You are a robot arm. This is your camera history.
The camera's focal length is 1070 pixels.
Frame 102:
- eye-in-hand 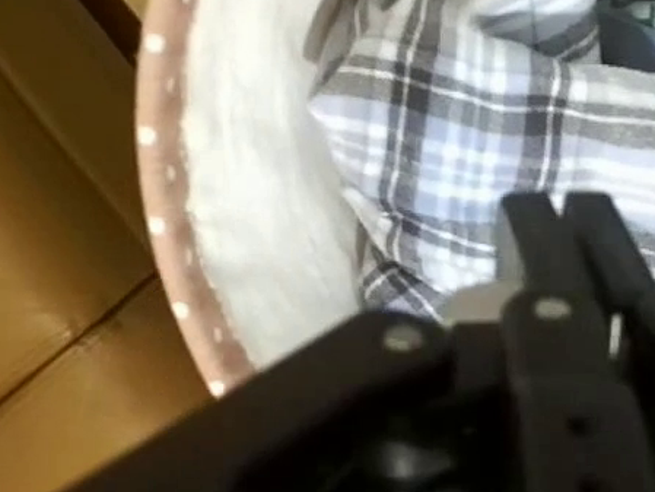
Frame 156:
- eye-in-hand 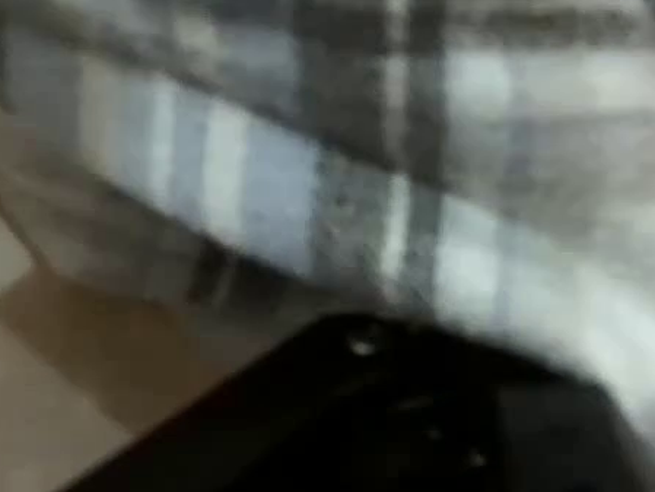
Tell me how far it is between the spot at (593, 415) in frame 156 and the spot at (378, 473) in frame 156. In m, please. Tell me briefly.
About 0.031 meters apart.
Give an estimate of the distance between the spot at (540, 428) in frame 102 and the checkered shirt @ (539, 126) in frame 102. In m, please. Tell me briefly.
About 0.256 meters, straight-line.
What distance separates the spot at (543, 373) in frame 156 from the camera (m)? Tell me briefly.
0.107 meters, roughly.
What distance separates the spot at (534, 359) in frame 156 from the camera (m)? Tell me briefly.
0.109 meters or so.
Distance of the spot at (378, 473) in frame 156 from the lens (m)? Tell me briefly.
Maybe 0.122 meters.
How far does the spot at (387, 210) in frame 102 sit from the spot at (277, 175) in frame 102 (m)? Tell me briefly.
0.039 meters or so.
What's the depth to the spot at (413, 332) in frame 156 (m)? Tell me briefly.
Somewhere near 0.122 meters.
